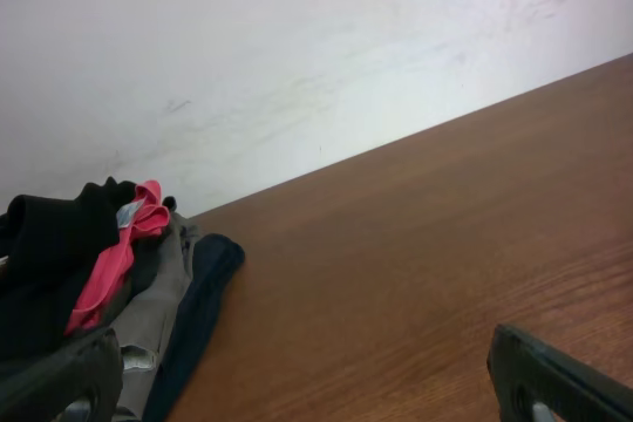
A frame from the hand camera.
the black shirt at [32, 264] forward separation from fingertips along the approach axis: 6.4 inches
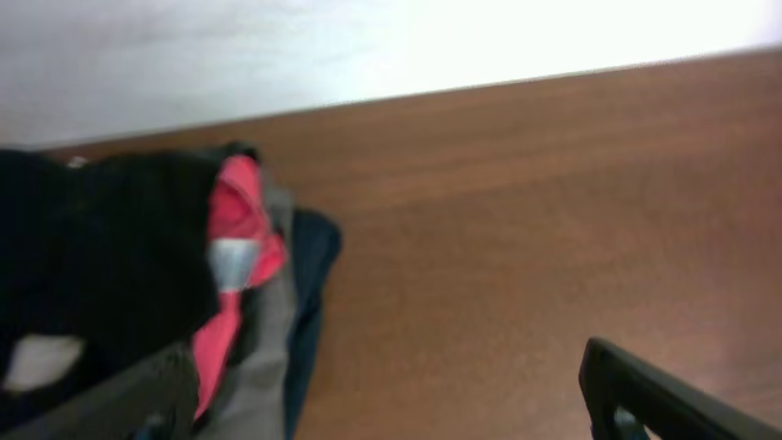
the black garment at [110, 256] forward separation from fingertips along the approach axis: 5.2 inches
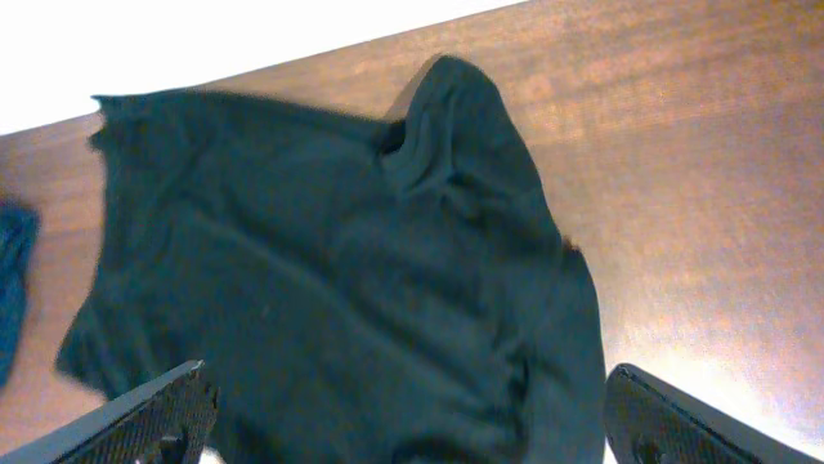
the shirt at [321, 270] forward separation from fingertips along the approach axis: 12.1 inches
